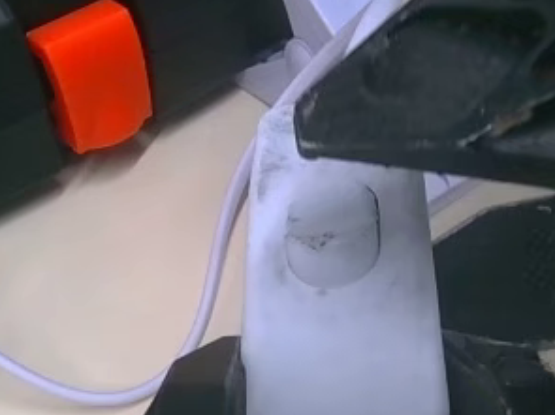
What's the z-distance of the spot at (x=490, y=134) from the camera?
7.2 centimetres
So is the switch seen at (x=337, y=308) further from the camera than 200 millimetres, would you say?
No
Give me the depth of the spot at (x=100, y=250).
22.8 centimetres
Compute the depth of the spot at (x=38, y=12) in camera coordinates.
21.0 centimetres
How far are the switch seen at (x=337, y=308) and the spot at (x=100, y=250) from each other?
15.4 centimetres
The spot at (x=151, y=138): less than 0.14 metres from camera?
No
